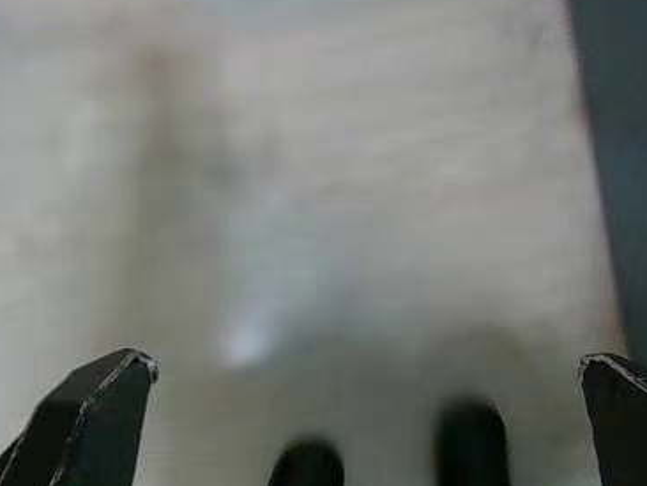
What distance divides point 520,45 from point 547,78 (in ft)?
0.14

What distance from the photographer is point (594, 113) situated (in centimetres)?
69.4

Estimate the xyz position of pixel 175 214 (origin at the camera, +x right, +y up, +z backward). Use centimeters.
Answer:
(-13.9, 2.6, -68.7)

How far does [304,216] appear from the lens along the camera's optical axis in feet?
2.26

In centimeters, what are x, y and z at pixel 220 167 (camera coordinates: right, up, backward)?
(-9.8, 7.1, -69.5)

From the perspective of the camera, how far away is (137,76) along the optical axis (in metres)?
0.70

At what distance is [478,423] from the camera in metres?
0.65

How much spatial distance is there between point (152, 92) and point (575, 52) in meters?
0.41

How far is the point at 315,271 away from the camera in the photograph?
2.260 feet

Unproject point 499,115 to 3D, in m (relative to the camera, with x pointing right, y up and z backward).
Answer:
(0.170, 0.122, -0.710)

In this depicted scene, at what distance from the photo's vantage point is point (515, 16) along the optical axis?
72.7 cm

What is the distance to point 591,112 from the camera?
69.8cm

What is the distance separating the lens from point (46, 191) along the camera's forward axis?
0.68 metres

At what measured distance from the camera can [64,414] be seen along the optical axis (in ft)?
0.27
